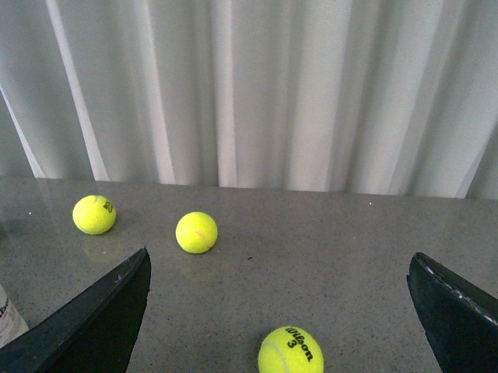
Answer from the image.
- Tell me which way, left or right, the TCP should go for the yellow tennis ball @ (289, 350).
- Easy: right.
- To center the gripper's aim on the yellow tennis ball @ (289, 350), which vertical direction in the camera picture?
- Go down to aim at the yellow tennis ball @ (289, 350).
- In gripper-forward terms, how far away is the yellow tennis ball @ (289, 350) from the tips? Report lengths in millimetres. Roughly is fine.
- About 104 millimeters, forward only.
